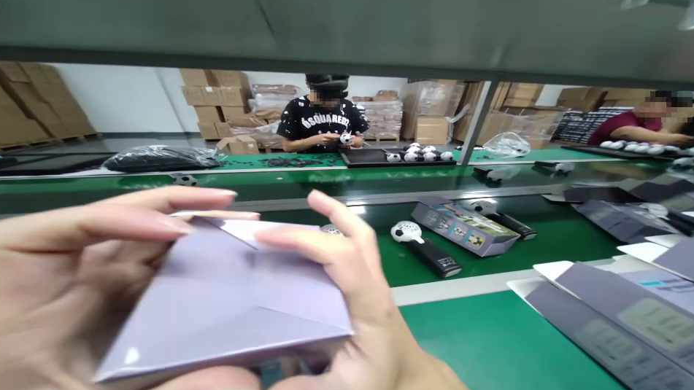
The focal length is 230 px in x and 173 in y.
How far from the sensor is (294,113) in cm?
129.5

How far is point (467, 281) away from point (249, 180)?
1116mm

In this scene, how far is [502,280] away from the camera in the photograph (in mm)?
367

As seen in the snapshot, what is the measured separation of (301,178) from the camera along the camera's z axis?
1498 millimetres

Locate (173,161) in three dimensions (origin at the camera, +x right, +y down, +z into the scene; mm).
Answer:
(-721, -179, 1002)

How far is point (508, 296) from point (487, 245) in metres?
0.12

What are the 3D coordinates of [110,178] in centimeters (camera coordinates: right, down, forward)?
(-95.0, -8.4, 97.4)

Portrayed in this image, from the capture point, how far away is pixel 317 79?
1042mm

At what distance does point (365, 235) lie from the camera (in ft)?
0.42

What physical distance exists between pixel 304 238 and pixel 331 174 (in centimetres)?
131.0

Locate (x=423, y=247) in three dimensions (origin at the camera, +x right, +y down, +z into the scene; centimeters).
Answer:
(14.6, 13.3, 41.8)

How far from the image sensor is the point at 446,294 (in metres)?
0.35

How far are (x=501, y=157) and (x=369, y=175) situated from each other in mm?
852

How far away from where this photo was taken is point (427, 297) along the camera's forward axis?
34.8 cm

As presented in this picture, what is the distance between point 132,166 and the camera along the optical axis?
969 millimetres

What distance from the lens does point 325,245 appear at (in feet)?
0.30
